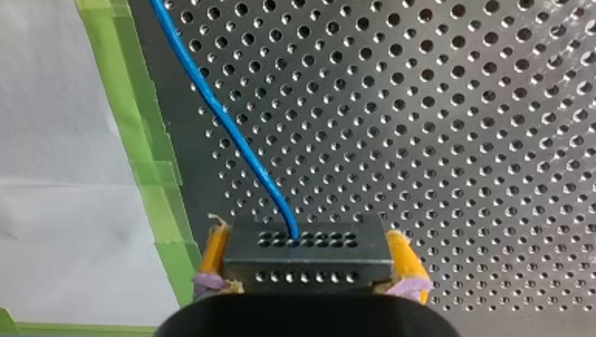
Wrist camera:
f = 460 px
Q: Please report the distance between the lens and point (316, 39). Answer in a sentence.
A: The distance from the camera to point (316, 39) is 0.322 m.
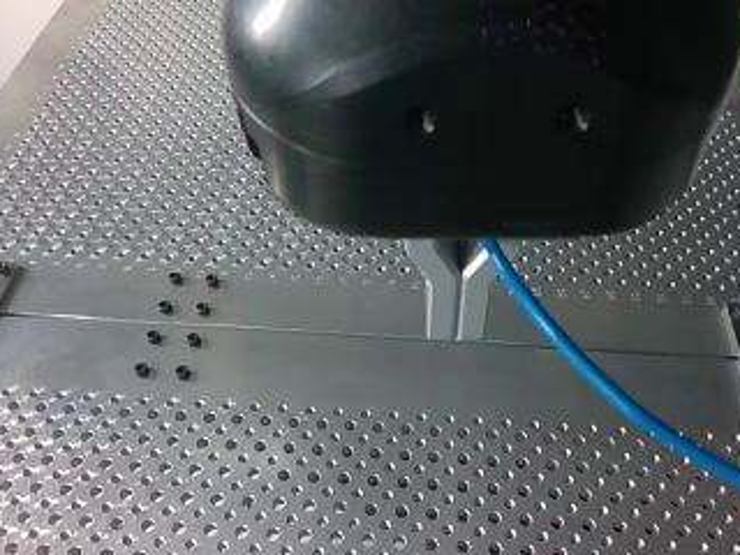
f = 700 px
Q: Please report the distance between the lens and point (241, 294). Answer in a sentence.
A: The distance from the camera to point (241, 294) is 0.574 m.
